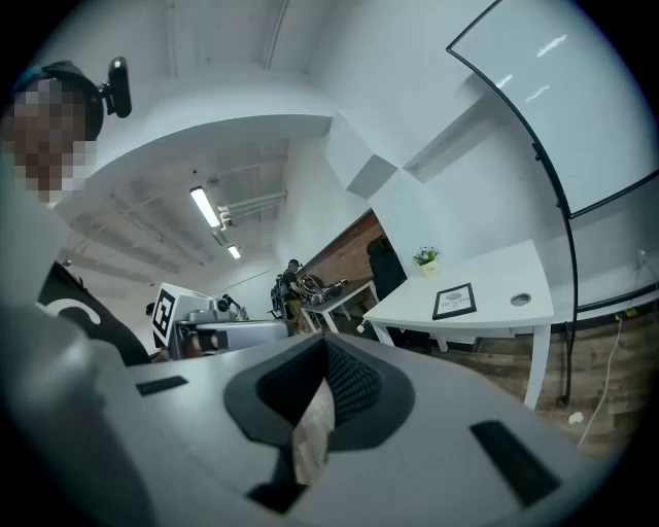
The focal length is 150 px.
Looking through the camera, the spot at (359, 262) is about 2.10 meters away.
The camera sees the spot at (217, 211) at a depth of 2.45 meters.
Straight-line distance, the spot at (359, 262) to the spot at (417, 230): 1.15 meters.
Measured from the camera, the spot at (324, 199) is 1.95 meters away.
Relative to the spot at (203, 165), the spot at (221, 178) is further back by 0.41 meters.
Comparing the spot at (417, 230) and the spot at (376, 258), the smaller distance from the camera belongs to the spot at (417, 230).
